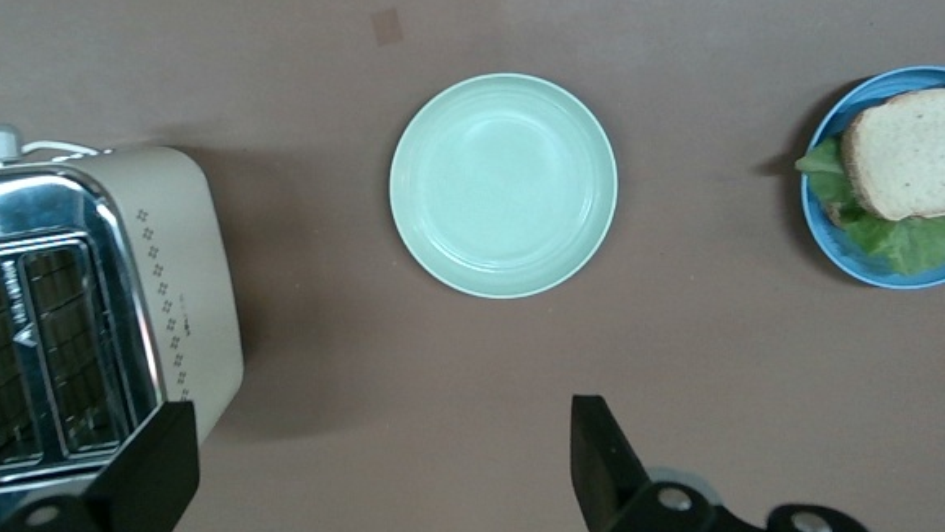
From the wrist camera, does the blue plate seen at (505, 181) show up left or right of the gripper?
Right
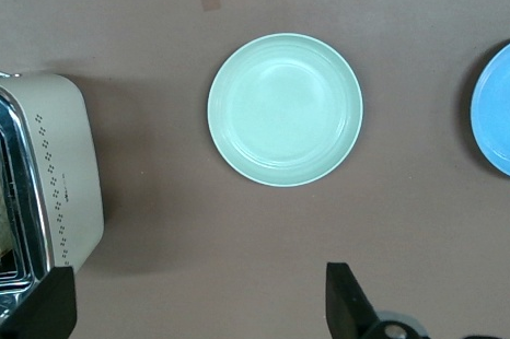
From the wrist camera, does the mint-green plate seen at (286, 98) show up left or right of the gripper?
Right
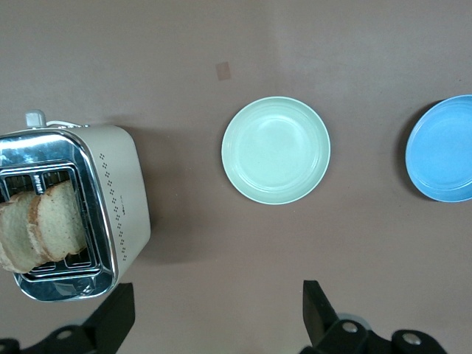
From the wrist camera, does the mint-green plate seen at (276, 149) show up left or right of the gripper?
Right
